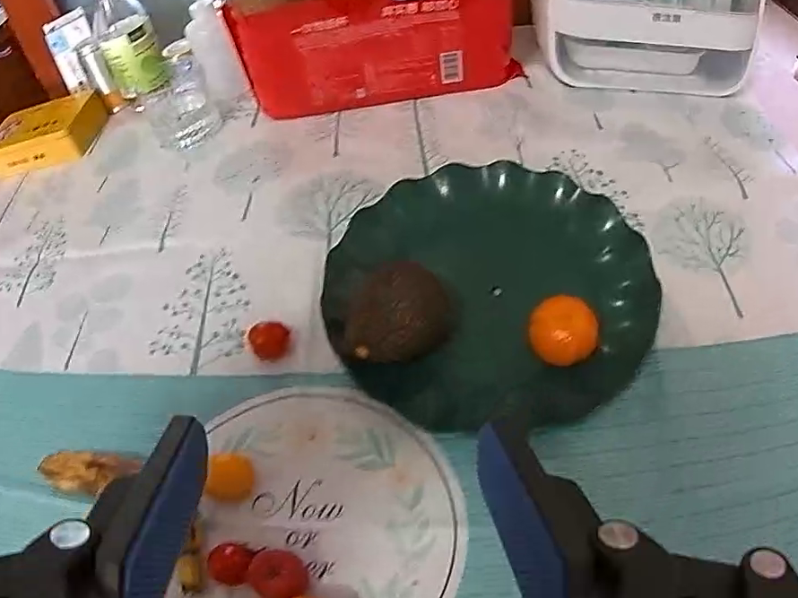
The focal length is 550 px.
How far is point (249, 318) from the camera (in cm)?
41.9
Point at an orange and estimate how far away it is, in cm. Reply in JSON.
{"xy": [561, 329], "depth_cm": 31.9}
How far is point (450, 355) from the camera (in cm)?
35.9
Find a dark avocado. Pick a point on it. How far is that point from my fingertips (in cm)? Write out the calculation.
Where the fingertips would meet: pixel (346, 433), depth: about 12.9 cm
Dark avocado: pixel (396, 312), depth: about 33.2 cm
Forward = object depth - fingertip depth = 33.2 - 12.9 = 20.3 cm
Right of the fingertips: about 3.2 cm
Down from the fingertips: about -1.8 cm
Straight-line distance = sqrt(forward^2 + right^2 + down^2) = sqrt(20.3^2 + 3.2^2 + (-1.8)^2) = 20.6 cm
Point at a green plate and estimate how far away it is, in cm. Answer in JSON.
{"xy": [520, 221], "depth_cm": 41.4}
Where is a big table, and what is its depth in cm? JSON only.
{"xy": [787, 473], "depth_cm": 24.9}
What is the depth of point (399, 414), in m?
0.319
